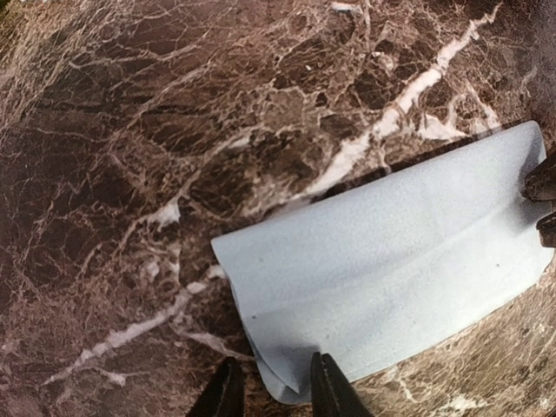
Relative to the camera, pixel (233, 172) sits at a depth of 91 millimeters.
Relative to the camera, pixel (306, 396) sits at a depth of 95 millimeters.
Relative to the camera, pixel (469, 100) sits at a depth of 90 millimeters.
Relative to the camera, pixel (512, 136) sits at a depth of 90 millimeters.
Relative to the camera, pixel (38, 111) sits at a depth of 88 millimeters.
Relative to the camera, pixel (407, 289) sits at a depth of 92 millimeters.
